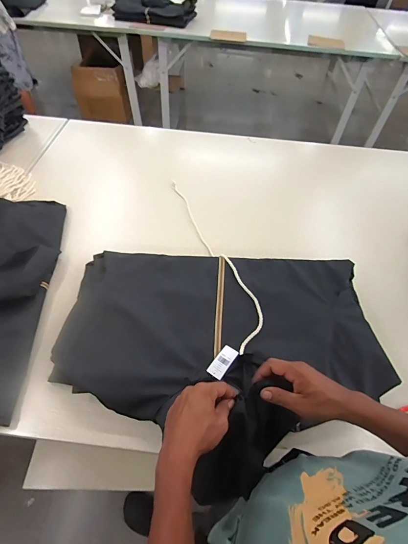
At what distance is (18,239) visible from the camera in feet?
2.59

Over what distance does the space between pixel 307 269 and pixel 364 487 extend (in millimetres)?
530

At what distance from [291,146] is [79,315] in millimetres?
1087

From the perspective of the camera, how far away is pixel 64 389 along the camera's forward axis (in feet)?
2.07

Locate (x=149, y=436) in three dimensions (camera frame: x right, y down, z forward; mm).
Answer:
(-107, 325, 587)

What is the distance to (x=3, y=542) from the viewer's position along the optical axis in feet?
3.36

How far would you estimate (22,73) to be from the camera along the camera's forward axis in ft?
7.07

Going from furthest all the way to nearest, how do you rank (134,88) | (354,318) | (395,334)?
1. (134,88)
2. (395,334)
3. (354,318)

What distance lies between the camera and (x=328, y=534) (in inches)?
8.77

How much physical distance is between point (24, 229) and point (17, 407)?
0.46m

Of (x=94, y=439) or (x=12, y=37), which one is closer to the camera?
(x=94, y=439)

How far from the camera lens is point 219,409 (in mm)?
418

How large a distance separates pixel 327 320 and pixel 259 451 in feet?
1.10

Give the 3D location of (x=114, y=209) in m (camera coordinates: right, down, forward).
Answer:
(-0.297, -0.207, 0.986)

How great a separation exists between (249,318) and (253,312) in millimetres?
19

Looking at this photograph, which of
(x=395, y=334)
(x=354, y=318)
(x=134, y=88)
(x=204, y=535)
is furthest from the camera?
(x=134, y=88)

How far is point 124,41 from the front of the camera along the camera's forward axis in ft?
7.05

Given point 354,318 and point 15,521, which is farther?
point 15,521

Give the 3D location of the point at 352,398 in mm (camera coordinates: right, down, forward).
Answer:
(209, 178, 418)

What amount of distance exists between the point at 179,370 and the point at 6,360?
1.230ft

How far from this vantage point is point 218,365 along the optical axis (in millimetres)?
606

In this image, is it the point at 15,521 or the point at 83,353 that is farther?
the point at 15,521

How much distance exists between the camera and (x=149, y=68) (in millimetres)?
2270
